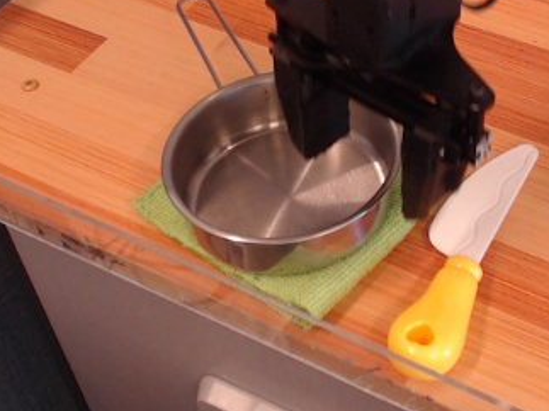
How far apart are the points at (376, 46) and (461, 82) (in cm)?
3.1
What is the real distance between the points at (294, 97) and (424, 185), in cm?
6.4
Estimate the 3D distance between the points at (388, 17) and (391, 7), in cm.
0.4
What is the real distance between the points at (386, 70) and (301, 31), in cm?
5.1
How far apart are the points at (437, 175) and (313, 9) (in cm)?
7.8
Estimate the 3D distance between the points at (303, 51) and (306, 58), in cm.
0.3
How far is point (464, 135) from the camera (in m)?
0.358
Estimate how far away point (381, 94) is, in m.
0.374
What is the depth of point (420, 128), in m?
0.356
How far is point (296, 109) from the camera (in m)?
0.400
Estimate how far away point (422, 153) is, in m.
0.359
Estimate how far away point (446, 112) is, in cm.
35.6
